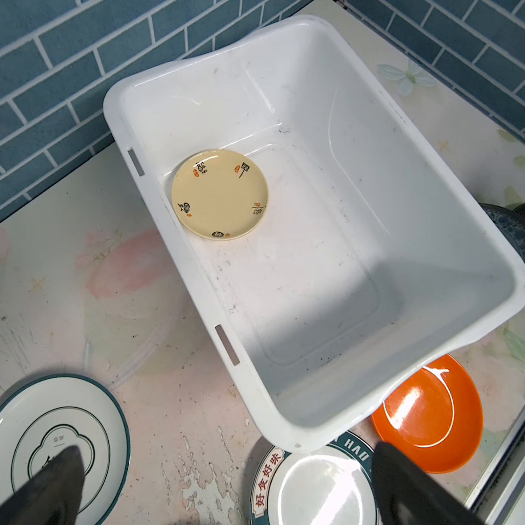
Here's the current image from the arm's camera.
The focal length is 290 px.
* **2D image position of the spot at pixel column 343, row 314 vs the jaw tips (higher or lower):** higher
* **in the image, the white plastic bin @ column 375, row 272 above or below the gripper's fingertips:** above
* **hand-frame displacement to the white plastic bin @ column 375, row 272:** right 23 cm; down 9 cm; forward 34 cm
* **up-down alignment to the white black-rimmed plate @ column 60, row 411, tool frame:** down 21 cm
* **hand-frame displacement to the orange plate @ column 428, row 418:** right 28 cm; down 24 cm; forward 22 cm
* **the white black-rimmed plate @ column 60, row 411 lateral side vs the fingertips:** left
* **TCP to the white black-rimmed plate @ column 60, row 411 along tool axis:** 21 cm
